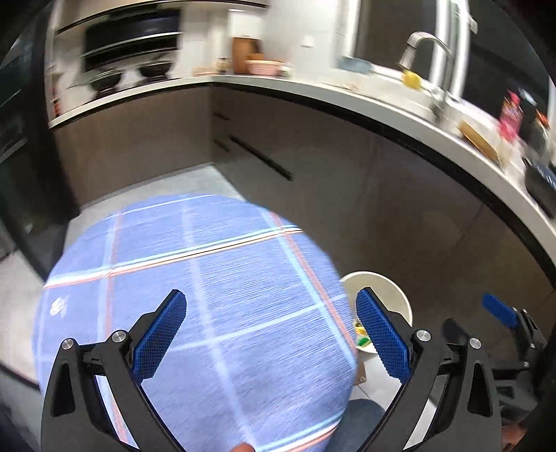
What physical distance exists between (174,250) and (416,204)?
57.7cm

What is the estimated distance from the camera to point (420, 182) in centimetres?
44.2

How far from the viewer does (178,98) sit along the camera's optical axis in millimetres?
1211

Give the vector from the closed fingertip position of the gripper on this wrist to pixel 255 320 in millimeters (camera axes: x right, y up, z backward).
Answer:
(-23, -78, -132)

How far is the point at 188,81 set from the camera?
3.778 feet

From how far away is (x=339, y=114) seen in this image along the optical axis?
57.3cm

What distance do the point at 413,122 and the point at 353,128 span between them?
0.203 m

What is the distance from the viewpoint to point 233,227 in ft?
1.275

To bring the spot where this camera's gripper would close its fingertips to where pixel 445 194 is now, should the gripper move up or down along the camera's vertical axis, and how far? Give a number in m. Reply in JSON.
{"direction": "up", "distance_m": 0.132}

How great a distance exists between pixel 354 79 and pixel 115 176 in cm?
177.8

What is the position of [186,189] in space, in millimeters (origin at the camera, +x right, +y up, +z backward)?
(-642, 329, -1464)

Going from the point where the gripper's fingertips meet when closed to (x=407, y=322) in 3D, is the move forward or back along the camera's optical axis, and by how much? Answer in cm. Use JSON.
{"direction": "back", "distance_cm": 5.4}

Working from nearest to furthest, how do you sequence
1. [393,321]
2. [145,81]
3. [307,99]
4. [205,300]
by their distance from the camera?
[393,321], [205,300], [307,99], [145,81]

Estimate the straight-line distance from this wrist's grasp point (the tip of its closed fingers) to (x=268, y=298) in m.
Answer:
0.167

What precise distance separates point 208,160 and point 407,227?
161.7cm

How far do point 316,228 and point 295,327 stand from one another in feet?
2.183

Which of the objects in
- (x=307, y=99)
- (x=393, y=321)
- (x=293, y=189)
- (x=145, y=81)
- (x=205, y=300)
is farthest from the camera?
(x=145, y=81)

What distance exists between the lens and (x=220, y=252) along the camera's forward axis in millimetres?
342

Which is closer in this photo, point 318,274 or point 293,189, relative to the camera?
point 318,274

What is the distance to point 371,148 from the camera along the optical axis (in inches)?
21.03

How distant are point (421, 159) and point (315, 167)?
0.413 metres

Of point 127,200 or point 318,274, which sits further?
point 127,200

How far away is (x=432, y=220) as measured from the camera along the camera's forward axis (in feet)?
1.463

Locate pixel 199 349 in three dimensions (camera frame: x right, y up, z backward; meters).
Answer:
(-0.091, -0.142, -0.224)

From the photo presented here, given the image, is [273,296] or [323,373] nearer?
[323,373]

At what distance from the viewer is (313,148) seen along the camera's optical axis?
2.393ft

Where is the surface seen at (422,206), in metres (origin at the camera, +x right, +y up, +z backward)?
(0.394, 0.073, -0.462)
